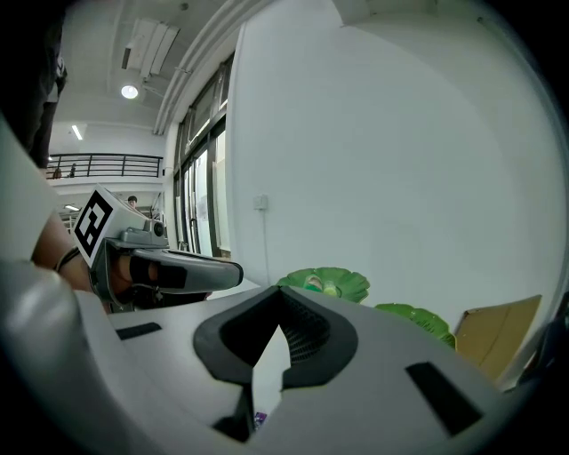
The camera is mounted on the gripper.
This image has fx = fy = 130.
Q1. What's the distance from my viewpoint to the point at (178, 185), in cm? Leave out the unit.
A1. 331.7

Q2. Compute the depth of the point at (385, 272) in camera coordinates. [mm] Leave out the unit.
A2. 450

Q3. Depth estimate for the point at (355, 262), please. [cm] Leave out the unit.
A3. 52.5

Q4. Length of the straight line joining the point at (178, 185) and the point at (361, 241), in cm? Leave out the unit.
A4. 454.9

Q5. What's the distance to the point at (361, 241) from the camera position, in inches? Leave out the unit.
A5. 19.9

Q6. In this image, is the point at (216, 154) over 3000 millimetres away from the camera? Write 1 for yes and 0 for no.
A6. 0

